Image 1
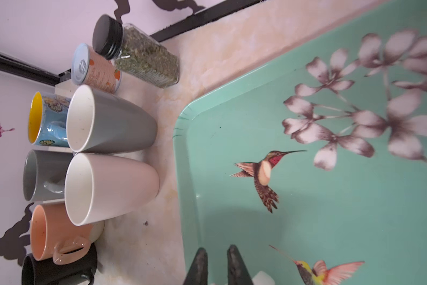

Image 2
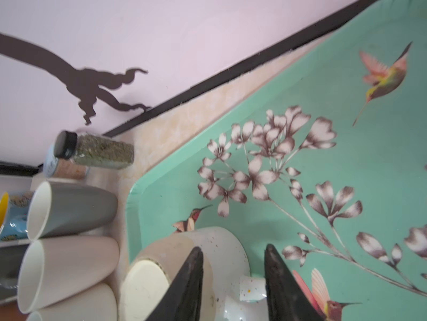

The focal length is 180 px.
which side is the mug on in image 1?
left
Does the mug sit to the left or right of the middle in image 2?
left
